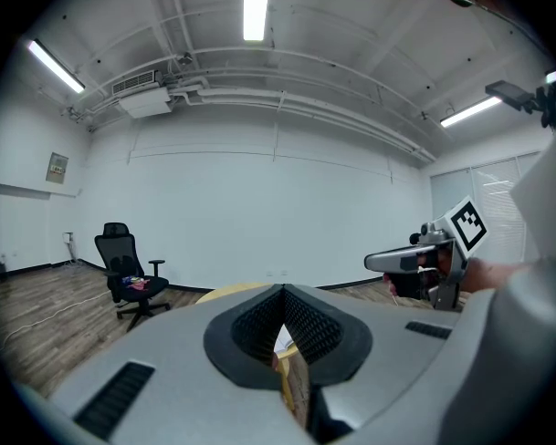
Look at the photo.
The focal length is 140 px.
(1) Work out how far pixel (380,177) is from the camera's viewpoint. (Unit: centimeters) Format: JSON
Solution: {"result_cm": 230.8}
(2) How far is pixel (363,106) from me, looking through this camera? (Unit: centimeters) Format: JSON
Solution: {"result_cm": 192.8}
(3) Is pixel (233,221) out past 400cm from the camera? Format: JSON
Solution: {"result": false}
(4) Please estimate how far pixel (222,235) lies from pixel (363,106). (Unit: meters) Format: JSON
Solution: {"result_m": 3.481}
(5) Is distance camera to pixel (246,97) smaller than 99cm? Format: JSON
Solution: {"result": false}
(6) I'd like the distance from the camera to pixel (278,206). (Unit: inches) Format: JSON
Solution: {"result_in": 78.4}
